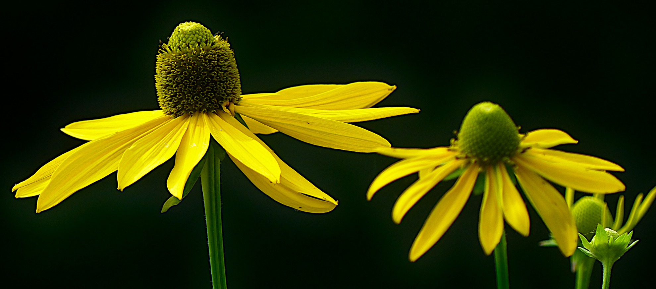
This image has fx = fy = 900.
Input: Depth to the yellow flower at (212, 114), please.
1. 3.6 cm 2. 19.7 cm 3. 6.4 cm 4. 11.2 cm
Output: 2
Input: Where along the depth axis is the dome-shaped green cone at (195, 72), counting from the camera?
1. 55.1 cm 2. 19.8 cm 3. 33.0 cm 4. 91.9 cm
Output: 2
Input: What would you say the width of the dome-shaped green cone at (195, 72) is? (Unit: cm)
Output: 1.8 cm.
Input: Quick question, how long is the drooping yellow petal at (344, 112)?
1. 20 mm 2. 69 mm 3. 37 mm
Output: 3
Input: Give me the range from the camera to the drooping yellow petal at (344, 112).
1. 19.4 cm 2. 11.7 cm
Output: 1
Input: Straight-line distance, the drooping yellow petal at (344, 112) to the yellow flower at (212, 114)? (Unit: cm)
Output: 2.9 cm.
